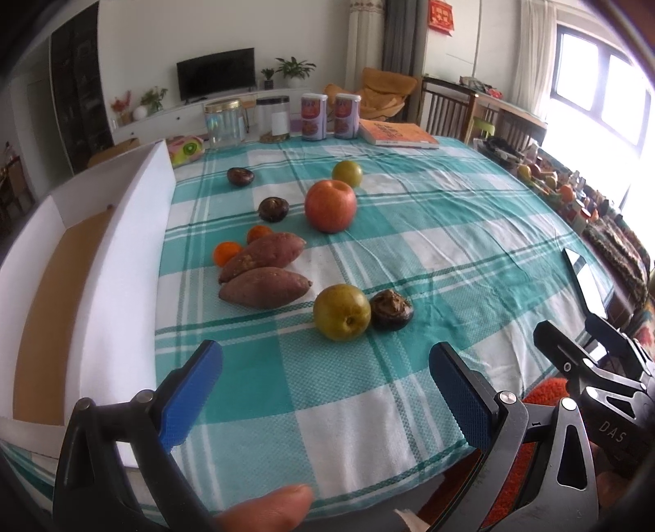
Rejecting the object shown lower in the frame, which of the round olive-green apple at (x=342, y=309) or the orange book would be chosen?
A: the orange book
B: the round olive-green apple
A: the orange book

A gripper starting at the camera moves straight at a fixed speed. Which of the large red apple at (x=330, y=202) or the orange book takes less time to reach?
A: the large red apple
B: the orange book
A: the large red apple

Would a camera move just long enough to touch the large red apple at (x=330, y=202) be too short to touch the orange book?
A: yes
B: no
A: yes

